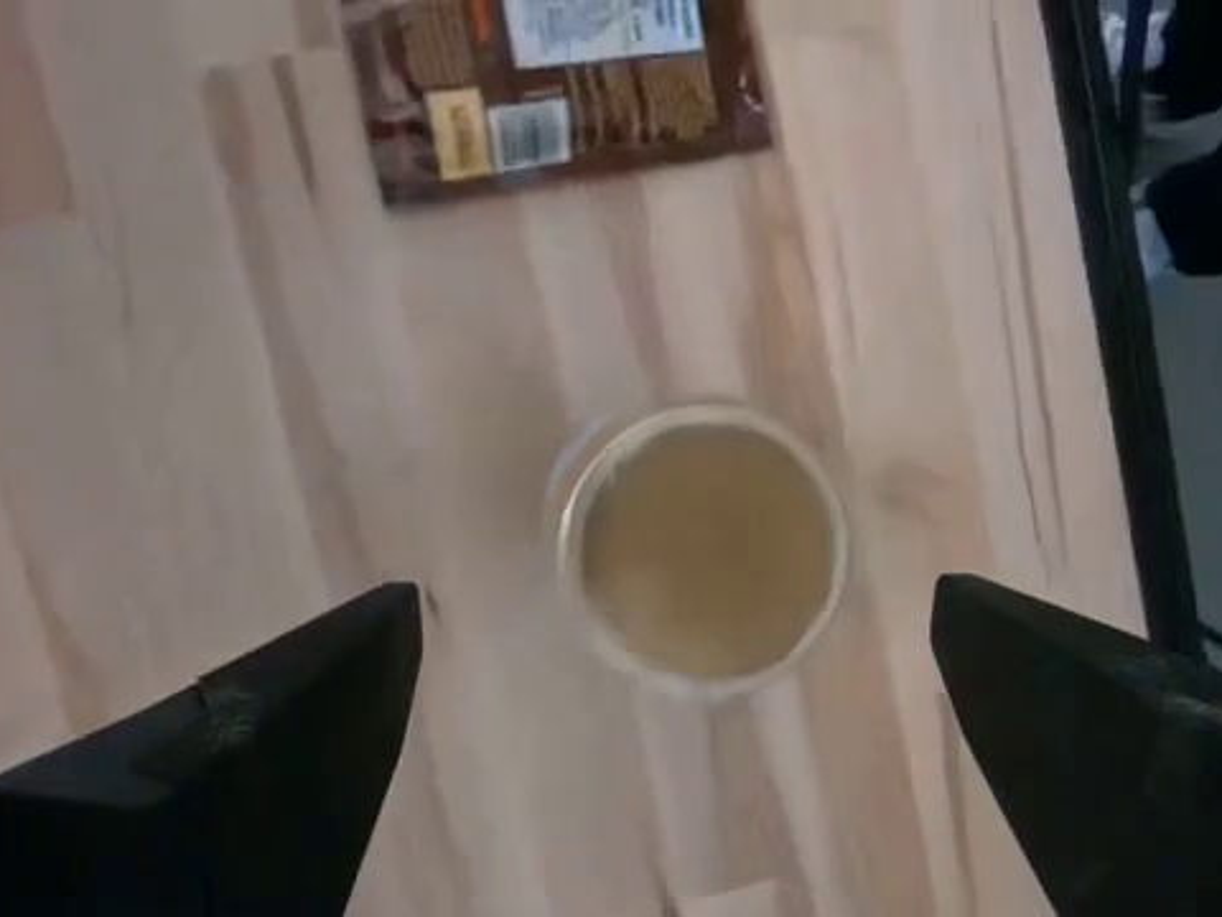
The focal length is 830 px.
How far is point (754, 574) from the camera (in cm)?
16.4
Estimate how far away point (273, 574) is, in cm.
26.1
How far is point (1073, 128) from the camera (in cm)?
28.1
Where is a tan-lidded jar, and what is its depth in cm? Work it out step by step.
Location: (696, 520)
Endpoints: (670, 408), (733, 694)
Span in the image = √((733 − 670)² + (694 − 408)²) = 293 px
Real span ≈ 5.8 cm
Distance from the camera = focal length × real span ÷ span in the image = 830 × 5.8 ÷ 293 = 16.4 cm
